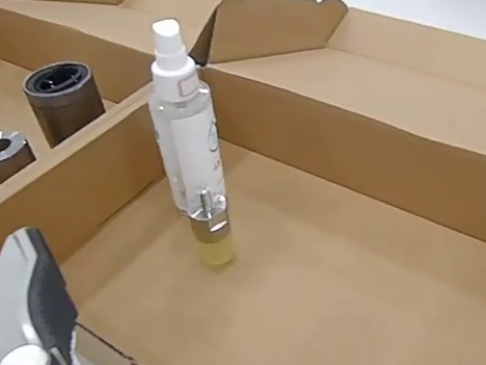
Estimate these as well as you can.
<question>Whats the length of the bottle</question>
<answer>I make the bottle about 0.116 meters.</answer>
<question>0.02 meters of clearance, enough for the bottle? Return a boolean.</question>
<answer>False</answer>
